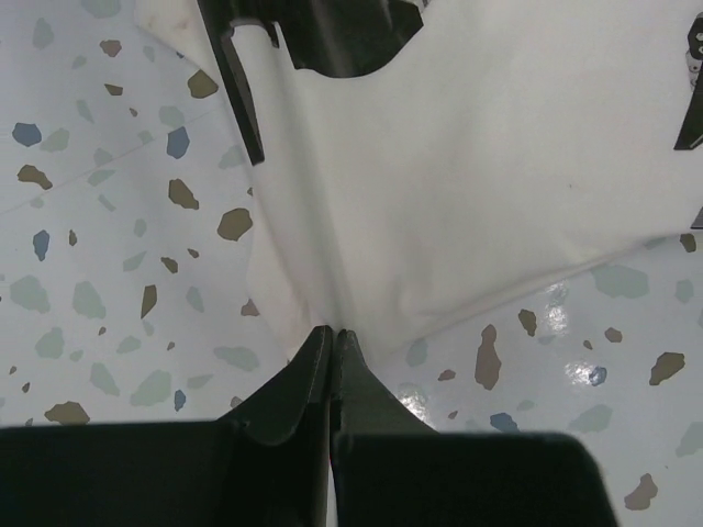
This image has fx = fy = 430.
[request] i need the depth for point x=517, y=62
[reply] 178 mm
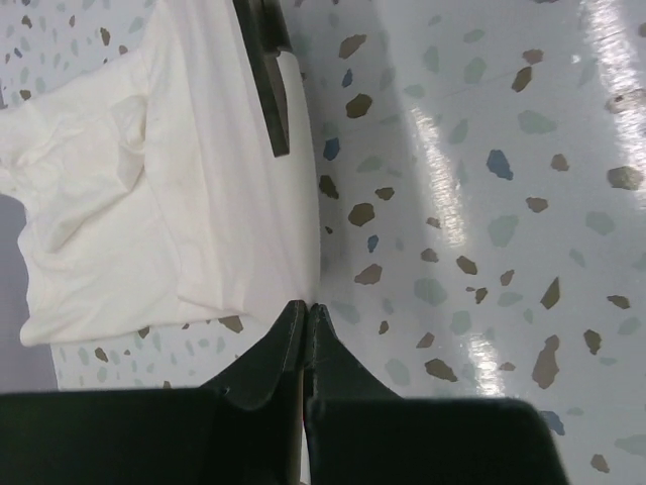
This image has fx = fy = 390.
[request] i need the depth for point x=503, y=225
[reply] 225 mm
